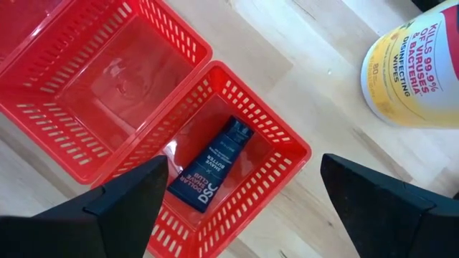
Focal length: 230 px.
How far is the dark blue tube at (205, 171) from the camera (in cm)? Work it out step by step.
True size ≈ 10.1 cm
Edges: (185, 202), (239, 120)
Size in pixels = √((239 - 185)² + (202 - 120)²) = 98 px
Depth = focal length × true size / size in pixels = 230 × 10.1 / 98 = 23.7 cm
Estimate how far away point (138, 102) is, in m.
0.24
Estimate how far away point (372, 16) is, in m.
0.26
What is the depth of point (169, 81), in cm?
24.2
